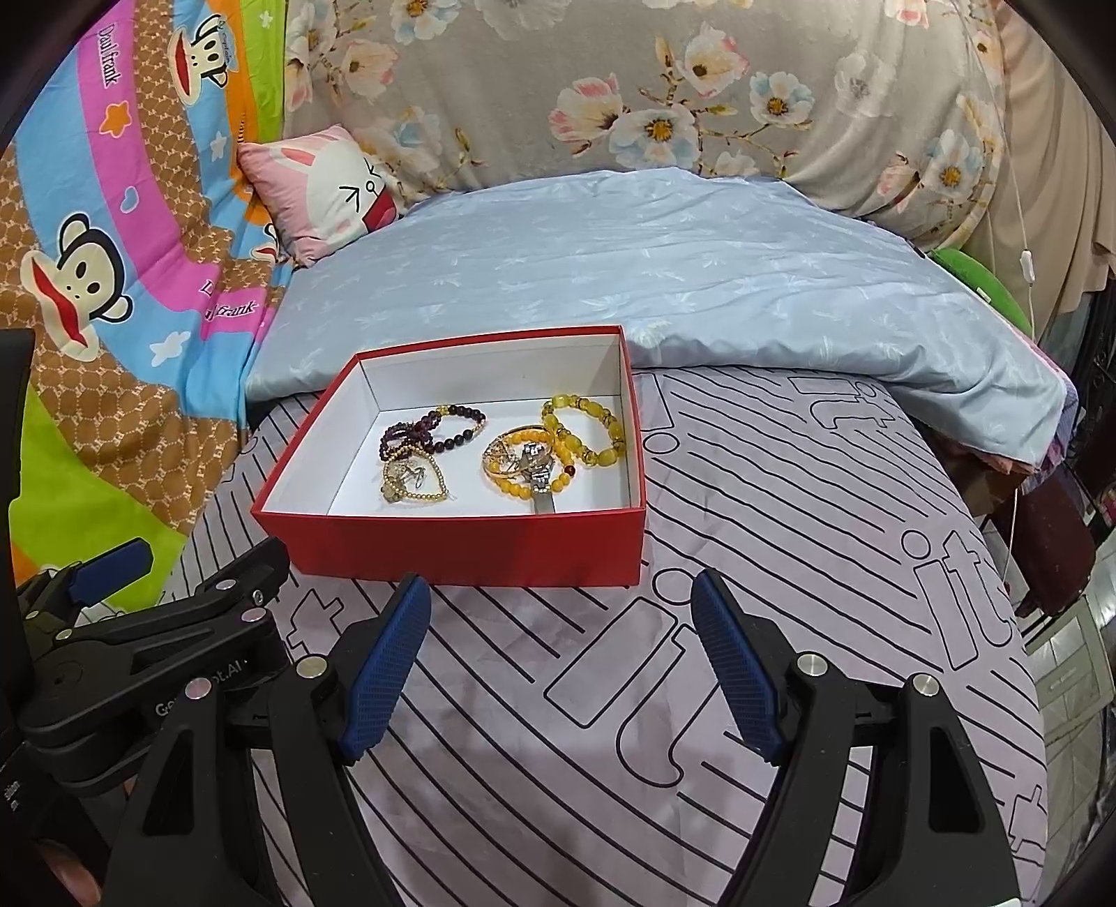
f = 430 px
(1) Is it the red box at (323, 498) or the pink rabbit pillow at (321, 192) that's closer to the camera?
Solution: the red box
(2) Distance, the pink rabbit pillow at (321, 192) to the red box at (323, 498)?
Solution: 778 millimeters
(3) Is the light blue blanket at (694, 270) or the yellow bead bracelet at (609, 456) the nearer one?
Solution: the yellow bead bracelet
